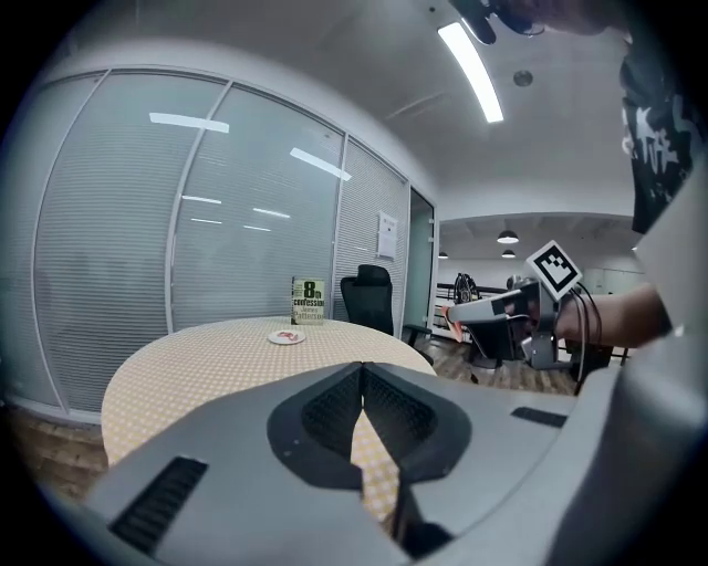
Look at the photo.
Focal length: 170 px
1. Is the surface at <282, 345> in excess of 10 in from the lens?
yes
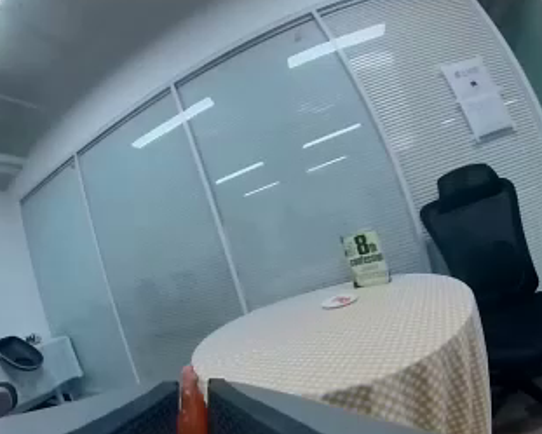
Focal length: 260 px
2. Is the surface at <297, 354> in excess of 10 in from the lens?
yes
